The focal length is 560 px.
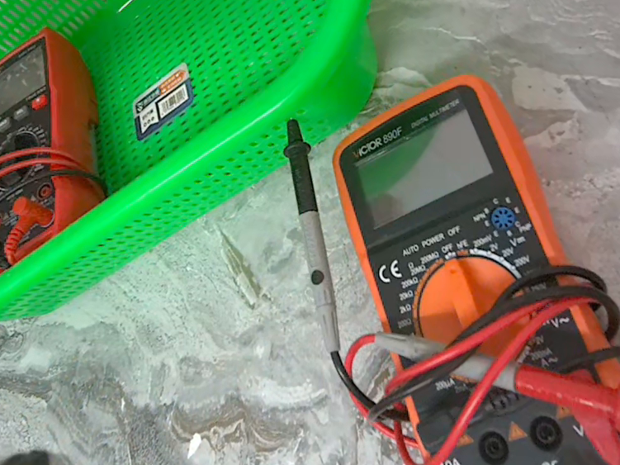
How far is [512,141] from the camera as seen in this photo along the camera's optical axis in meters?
0.226

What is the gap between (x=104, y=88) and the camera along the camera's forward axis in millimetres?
423

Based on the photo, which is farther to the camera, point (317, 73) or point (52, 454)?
point (52, 454)

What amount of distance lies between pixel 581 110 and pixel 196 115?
0.775 feet

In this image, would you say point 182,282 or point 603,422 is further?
point 182,282

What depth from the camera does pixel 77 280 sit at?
1.161 feet

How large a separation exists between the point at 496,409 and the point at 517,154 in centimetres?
9.1

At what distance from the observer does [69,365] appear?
1.291ft

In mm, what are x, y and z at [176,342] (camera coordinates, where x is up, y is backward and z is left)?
(-61, -349, 83)

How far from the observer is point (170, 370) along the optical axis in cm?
34.8

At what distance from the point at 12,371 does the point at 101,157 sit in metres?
0.162

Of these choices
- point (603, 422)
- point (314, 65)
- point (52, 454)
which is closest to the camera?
point (603, 422)

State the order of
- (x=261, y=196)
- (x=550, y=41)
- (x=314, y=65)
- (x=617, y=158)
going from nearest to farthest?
1. (x=314, y=65)
2. (x=617, y=158)
3. (x=550, y=41)
4. (x=261, y=196)

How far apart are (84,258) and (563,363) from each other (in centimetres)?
25.2

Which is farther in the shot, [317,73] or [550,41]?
[550,41]

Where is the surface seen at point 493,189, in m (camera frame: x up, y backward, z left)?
(0.017, -0.224, -0.074)

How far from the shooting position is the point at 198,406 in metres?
0.331

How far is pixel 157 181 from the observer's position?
25.1cm

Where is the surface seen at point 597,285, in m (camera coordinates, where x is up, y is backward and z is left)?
(-0.017, -0.209, -0.106)

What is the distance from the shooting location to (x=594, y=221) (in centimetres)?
24.2

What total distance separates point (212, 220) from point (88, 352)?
12.6 cm

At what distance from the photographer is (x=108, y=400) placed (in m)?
0.370
